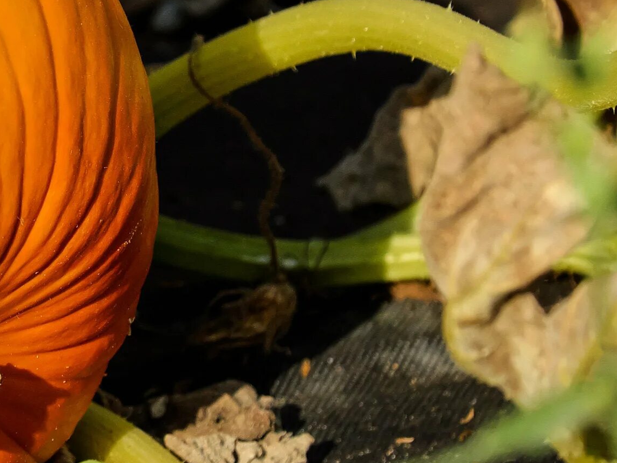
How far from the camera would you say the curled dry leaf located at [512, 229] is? Estimated at 0.617 m.
